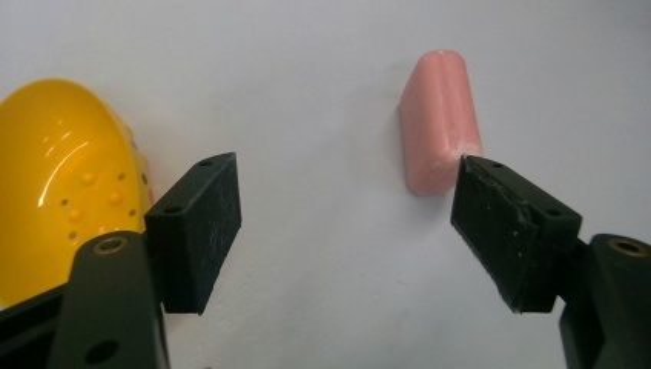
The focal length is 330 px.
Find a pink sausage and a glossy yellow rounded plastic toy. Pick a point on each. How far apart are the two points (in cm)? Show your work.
Pink sausage: at (436, 109), depth ≈ 18.5 cm
Glossy yellow rounded plastic toy: at (76, 196), depth ≈ 18.5 cm
Gap across the image ≈ 20.7 cm
Depth gap = 18.5 - 18.5 = 0.0 cm
Distance = √(gap across the image² + depth gap²) = √(20.7² + 0.0²) = 20.7 cm
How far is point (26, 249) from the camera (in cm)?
16.4
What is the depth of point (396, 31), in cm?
27.2
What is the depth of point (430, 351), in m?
0.186
